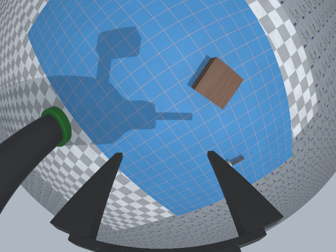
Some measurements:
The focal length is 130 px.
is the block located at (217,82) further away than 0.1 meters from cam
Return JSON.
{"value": true}

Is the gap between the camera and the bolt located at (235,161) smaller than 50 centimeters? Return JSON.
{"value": true}

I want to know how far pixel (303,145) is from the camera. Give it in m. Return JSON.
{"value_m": 0.937}

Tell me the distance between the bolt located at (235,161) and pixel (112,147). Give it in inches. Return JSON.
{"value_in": 9.6}

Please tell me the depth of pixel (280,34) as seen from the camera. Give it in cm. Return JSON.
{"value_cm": 13.7}

